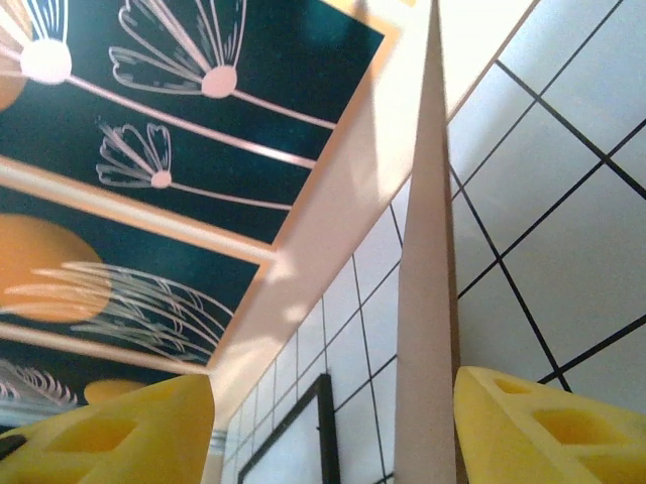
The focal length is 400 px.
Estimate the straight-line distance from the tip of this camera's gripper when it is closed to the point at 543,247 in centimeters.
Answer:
24.5

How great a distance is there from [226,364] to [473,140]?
1.987 feet

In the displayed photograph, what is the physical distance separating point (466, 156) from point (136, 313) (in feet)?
1.84

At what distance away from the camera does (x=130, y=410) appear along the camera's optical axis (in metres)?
0.07

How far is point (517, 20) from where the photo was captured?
15.22 inches

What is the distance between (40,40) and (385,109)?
352 millimetres

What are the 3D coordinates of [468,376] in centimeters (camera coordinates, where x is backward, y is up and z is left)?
(-8.4, -2.8, -3.1)

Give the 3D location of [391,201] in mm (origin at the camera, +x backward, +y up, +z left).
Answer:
(-524, 59, -90)

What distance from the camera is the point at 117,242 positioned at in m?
0.56

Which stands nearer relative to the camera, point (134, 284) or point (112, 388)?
point (134, 284)

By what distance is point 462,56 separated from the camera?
0.41 metres

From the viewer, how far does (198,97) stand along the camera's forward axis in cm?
42.8

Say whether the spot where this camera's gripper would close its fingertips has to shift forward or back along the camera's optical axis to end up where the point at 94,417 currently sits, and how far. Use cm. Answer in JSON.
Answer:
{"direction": "back", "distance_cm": 2.2}

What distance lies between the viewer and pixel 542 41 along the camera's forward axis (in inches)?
13.64

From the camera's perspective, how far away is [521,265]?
293mm

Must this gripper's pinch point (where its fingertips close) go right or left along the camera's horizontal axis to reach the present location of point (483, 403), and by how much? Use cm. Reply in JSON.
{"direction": "right", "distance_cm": 2.9}

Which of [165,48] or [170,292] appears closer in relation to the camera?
[165,48]

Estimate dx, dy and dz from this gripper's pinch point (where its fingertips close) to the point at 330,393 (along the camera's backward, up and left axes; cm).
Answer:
(-41.0, -15.2, -0.8)

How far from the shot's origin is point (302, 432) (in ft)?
1.79

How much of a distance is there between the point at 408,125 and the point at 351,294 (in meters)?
0.23

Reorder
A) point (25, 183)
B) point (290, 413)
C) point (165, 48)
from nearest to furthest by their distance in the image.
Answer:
point (165, 48)
point (25, 183)
point (290, 413)

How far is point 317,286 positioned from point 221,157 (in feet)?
0.84

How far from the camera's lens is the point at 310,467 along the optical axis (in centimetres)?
49.3

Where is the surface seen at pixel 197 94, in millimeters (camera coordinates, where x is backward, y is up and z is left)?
(-426, 163, 135)

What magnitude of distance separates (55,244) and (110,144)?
19.8 cm

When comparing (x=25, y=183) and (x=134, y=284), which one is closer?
(x=25, y=183)

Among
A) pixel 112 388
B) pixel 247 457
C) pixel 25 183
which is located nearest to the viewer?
pixel 25 183
